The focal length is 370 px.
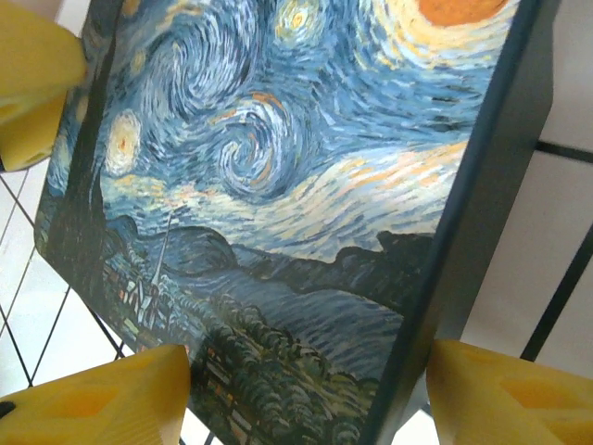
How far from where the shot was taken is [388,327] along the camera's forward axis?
2.62 inches

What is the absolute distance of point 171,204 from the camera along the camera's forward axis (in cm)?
10.5

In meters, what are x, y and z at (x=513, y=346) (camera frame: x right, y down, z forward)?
(0.071, 0.039, 0.119)

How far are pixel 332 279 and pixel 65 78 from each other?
0.102 metres

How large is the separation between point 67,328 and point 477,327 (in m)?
0.308

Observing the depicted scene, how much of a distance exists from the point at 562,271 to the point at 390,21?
0.316 ft

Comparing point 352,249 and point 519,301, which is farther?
point 519,301

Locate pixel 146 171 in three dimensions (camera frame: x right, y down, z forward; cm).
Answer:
(-4.7, -1.7, 11.4)

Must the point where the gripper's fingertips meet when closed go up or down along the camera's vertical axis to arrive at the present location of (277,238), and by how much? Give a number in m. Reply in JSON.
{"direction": "up", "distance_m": 0.032}

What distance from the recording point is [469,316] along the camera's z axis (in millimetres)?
128

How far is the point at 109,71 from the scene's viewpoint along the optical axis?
0.133 m

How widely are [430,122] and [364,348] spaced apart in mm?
43

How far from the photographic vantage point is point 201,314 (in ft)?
0.308

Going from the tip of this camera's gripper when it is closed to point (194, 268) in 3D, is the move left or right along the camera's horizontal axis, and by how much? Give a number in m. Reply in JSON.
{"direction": "left", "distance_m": 0.029}

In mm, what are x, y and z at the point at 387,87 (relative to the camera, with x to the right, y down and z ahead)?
(18, -27, 71)

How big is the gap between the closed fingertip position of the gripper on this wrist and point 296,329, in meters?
0.020

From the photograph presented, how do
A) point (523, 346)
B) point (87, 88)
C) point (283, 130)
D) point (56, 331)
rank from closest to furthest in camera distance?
point (283, 130) < point (523, 346) < point (87, 88) < point (56, 331)

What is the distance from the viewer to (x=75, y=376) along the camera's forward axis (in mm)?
74

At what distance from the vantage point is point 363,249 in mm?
71

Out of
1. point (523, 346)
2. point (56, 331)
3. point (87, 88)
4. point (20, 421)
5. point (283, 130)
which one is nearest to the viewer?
point (20, 421)

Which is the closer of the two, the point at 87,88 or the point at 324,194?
the point at 324,194

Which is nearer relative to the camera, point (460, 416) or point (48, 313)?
point (460, 416)

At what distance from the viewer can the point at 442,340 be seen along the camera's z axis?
8.6 centimetres

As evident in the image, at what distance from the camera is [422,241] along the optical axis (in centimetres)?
6.5

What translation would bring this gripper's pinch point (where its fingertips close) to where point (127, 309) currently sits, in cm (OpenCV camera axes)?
(-5.5, -0.8, 2.1)

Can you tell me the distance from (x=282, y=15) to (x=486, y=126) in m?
0.055

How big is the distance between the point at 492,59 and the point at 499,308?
0.300ft
